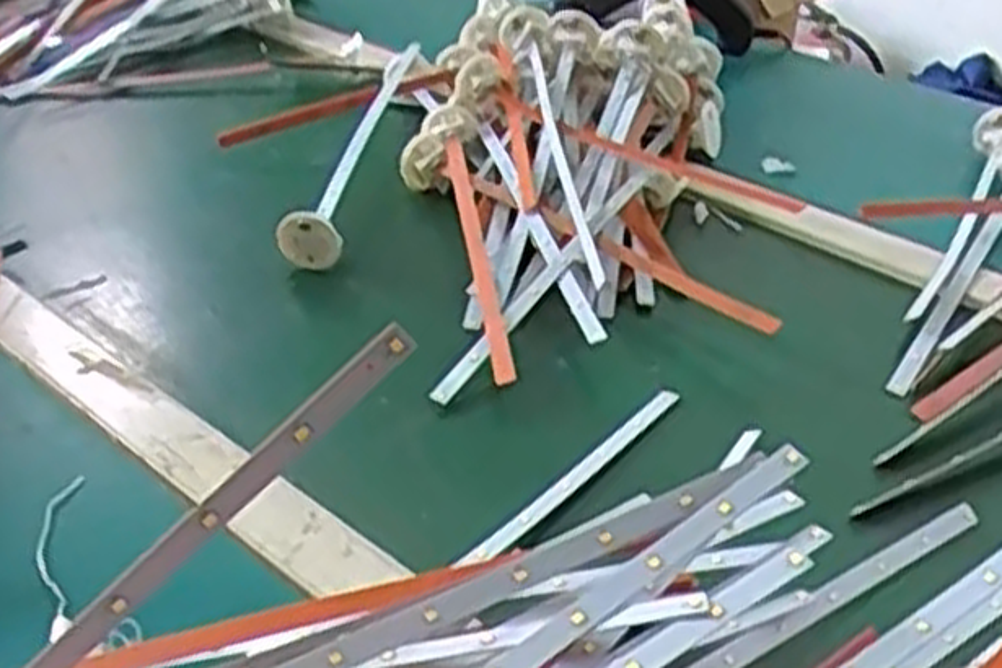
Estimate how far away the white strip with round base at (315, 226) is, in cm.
84.0
